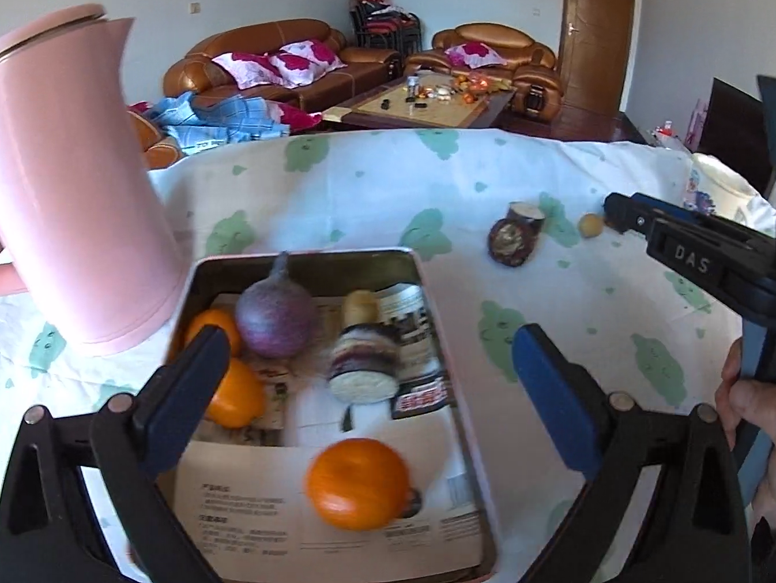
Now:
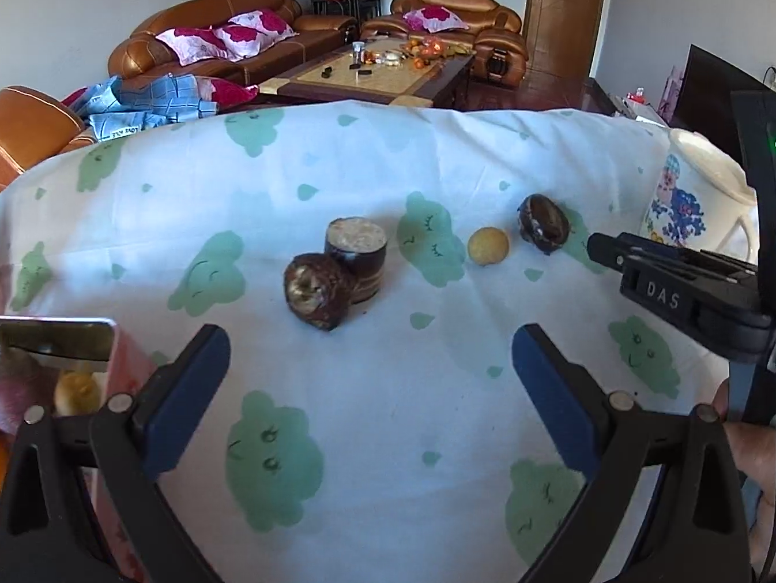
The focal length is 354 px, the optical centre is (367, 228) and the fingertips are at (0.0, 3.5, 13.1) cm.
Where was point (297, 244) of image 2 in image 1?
[477, 220]
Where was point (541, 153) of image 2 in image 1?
[614, 172]
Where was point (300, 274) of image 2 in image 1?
[507, 228]
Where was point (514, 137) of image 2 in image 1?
[595, 158]
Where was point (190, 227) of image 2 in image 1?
[401, 205]
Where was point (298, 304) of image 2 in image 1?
[503, 248]
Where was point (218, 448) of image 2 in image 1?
[473, 336]
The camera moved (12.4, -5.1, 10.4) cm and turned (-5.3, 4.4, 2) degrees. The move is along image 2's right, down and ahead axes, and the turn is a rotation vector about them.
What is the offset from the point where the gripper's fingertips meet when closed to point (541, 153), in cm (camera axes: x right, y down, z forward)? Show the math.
In image 1: (614, 172)
Lens distortion: too large to triangulate
Depth by eye ≈ 25.0 cm
Right of the camera ≈ 13.7 cm
Down from the camera ≈ -5.9 cm
From the fingertips = (right, down, depth) − fingertips = (13.7, -5.9, 25.0) − (0.0, 3.5, 13.1) = (13.7, -9.4, 11.9) cm
Between the fingers? no
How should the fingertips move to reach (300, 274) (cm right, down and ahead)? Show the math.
In image 1: (507, 228)
Lens distortion: too large to triangulate
Depth by eye ≈ 17.0 cm
Right of the camera = (x − centre x) × depth / focal length = (300 − 367) × 17.0 / 354 = -3.2 cm
Down from the camera = (y − centre y) × depth / focal length = (274 − 228) × 17.0 / 354 = 2.2 cm
From the fingertips = (right, down, depth) − fingertips = (-3.2, 2.2, 17.0) − (0.0, 3.5, 13.1) = (-3.2, -1.3, 3.9) cm
Between the fingers? no
